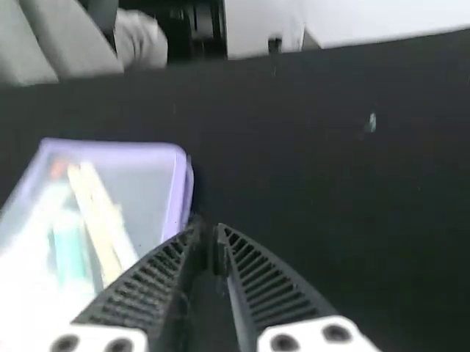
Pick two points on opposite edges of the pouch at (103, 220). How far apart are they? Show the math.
True span ≈ 2.5 cm
Edge pixels: (86, 226), (121, 215)
Apparent span = √((121 - 86)² + (226 - 215)²) = 37 px
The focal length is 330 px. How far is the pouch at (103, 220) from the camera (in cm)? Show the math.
Distance = focal length · true span / apparent span = 330 · 2.5 / 37 = 22.3 cm
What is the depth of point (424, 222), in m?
0.21
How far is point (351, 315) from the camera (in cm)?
18.3
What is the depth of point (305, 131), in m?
0.28
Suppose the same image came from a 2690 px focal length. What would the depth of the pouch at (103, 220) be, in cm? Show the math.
Distance = focal length · true span / apparent span = 2690 · 2.5 / 37 = 181.8 cm
